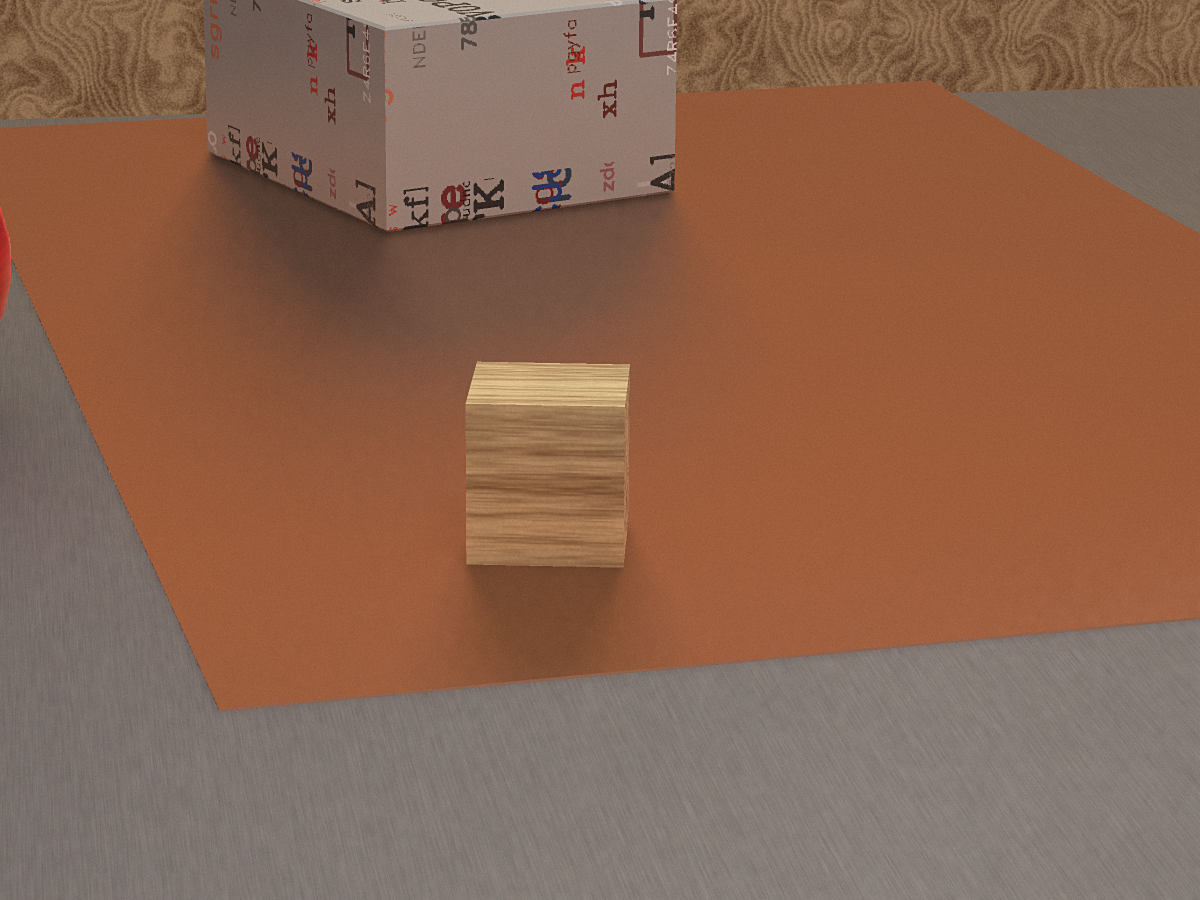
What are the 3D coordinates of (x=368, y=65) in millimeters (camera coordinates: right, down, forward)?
(-61, -102, 937)

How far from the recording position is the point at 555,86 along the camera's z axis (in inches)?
37.77

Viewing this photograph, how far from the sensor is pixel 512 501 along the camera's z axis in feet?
2.261

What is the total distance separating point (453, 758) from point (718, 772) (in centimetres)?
4.5

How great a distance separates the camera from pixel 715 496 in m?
0.735

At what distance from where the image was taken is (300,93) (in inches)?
38.36

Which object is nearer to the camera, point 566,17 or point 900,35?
point 566,17

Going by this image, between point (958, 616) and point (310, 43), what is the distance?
1.182 feet

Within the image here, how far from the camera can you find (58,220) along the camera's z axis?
95.4cm

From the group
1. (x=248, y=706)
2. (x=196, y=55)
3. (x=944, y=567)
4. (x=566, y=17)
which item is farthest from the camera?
(x=196, y=55)

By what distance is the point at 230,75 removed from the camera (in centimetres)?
101.1

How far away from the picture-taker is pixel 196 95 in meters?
1.246

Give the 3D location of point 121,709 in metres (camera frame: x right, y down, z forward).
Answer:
(-0.084, 0.046, 0.622)

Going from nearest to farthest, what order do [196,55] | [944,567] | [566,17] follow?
1. [944,567]
2. [566,17]
3. [196,55]

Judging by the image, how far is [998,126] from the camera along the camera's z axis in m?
1.074

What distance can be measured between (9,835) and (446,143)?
0.406 meters

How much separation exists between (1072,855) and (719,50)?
2.420 ft

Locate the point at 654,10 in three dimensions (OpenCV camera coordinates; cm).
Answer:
(1.5, -12.1, 97.0)

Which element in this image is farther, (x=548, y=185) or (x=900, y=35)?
(x=900, y=35)

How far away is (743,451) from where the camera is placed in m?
0.764

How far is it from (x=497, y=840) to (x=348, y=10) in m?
0.424

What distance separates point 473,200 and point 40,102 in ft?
1.082

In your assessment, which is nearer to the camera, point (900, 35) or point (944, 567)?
point (944, 567)
